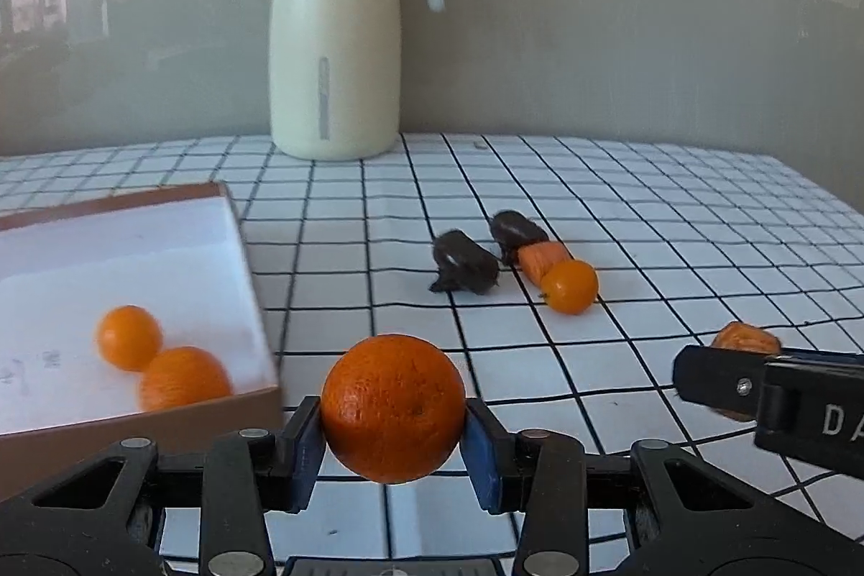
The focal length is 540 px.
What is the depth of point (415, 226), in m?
0.396
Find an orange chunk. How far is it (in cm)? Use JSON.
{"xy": [543, 257], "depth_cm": 31.5}
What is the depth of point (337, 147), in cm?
50.0
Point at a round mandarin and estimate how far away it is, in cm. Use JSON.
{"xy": [393, 407], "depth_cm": 12.9}
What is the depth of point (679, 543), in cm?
6.1
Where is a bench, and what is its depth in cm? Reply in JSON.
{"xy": [719, 231], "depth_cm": 41.4}
